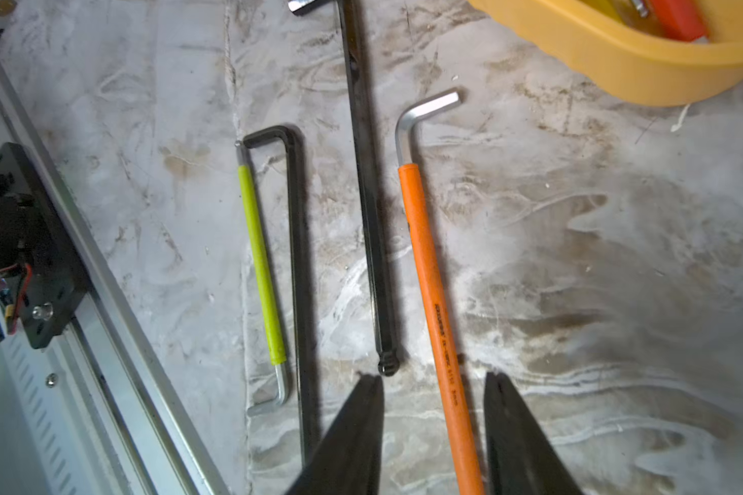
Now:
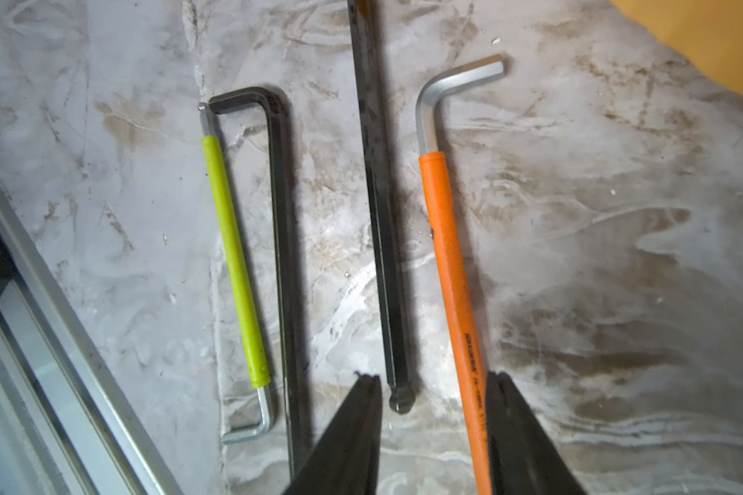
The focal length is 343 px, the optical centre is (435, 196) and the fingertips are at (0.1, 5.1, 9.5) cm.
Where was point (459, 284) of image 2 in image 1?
[431, 268]
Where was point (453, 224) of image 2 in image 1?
[425, 219]
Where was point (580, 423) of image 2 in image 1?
[532, 378]
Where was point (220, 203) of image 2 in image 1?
[250, 218]
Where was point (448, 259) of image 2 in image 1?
[421, 247]
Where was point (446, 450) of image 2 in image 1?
[426, 410]
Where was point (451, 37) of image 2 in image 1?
[422, 77]
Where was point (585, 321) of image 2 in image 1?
[531, 291]
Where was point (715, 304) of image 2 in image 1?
[632, 269]
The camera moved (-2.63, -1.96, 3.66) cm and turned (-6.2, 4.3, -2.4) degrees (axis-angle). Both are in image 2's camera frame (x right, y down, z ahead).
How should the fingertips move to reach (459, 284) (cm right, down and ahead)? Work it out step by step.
In image 1: (431, 268)
Lens distortion: small
Without the rotation = (431, 268) rotated by (6.2, -4.3, 2.4) degrees = (403, 229)
Disparity in x = 403 - 459 = -56 px
Pixels from centre = 403 - 435 = -32 px
Depth = (focal length * move right - pixels from centre * move ahead) / disparity = (343 * (-2.63) - (-32) * 3.66) / (-56) = (-902.09 - (-117.12)) / (-56) = -784.97 / (-56) = 14.0 cm
Right of the camera: about 1.0 cm
Down from the camera: about 3.4 cm
From the fingertips = (right, down, depth) - fingertips = (1.0, 3.4, 14.0) - (0.1, 5.1, 9.5) = (0.9, -1.7, 4.5) cm
Would the fingertips close on that exact spot? no
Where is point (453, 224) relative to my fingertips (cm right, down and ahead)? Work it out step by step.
In image 1: (425, 219)
Lens distortion: small
Without the rotation = (425, 219) rotated by (6.2, -4.3, 2.4) degrees = (399, 181)
Disparity in x = 399 - 453 = -54 px
Pixels from centre = 399 - 435 = -36 px
Depth = (focal length * move right - pixels from centre * move ahead) / disparity = (343 * (-2.63) - (-36) * 3.66) / (-54) = (-902.09 - (-131.76)) / (-54) = -770.33 / (-54) = 14.3 cm
Right of the camera = (x - centre x) * depth / focal length = (453 - 435) * 14.3 / 343 = 0.8 cm
Down from the camera = (y - centre y) * depth / focal length = (224 - 196) * 14.3 / 343 = 1.2 cm
From the fingertips = (right, down, depth) - fingertips = (0.8, 1.2, 14.3) - (0.1, 5.1, 9.5) = (0.7, -3.9, 4.8) cm
Would the fingertips close on that exact spot? no
